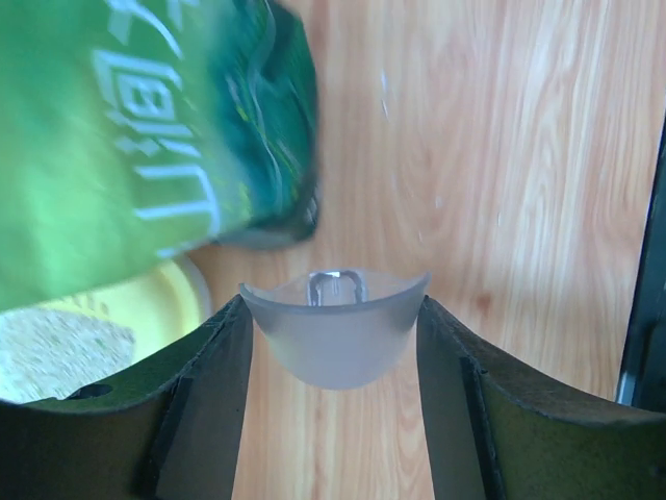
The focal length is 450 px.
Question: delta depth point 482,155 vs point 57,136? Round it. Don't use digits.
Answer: nineteen centimetres

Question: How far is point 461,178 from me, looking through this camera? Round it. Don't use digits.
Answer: thirty-six centimetres

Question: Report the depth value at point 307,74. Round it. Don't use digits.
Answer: thirty centimetres

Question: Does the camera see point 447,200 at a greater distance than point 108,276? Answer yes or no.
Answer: yes

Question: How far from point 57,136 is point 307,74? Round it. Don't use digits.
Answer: seventeen centimetres

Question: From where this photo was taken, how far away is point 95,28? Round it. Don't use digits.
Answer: eighteen centimetres

